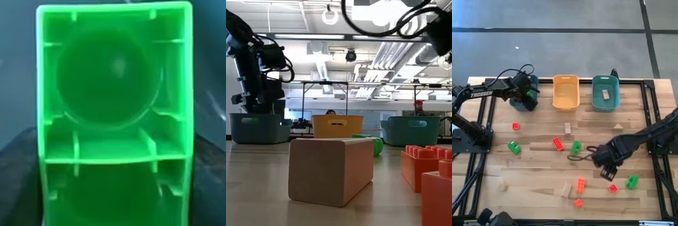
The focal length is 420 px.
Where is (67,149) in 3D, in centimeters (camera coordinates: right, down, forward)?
(-1.0, 0.8, 9.0)

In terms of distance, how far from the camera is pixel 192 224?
89mm

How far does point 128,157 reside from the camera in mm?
87

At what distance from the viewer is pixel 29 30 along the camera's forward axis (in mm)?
148

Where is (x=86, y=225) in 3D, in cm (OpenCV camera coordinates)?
(-0.6, 2.5, 9.8)

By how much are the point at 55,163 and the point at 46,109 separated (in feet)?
0.038

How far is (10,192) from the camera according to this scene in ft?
0.232

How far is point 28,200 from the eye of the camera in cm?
7.7

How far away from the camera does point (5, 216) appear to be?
0.064 metres

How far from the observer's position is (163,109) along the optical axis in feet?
0.308

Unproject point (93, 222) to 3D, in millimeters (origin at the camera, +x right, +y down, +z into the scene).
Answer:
(-5, 25, 98)

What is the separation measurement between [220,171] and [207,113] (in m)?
0.076

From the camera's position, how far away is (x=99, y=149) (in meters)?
0.090

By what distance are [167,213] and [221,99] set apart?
68 millimetres

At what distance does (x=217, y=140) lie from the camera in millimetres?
157

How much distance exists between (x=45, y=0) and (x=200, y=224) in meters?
0.097
